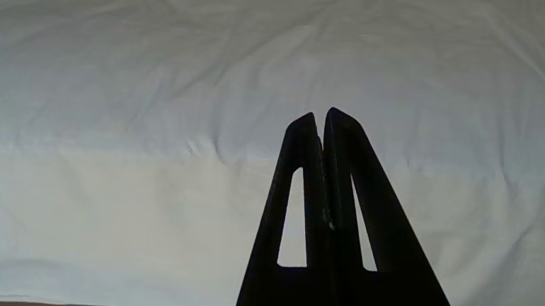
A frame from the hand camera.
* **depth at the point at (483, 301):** 436 millimeters
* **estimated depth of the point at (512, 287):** 416 millimeters
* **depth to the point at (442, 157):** 365 millimeters
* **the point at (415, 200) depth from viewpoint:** 378 millimeters
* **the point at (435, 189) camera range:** 370 millimeters
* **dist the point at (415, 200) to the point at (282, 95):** 142 millimeters
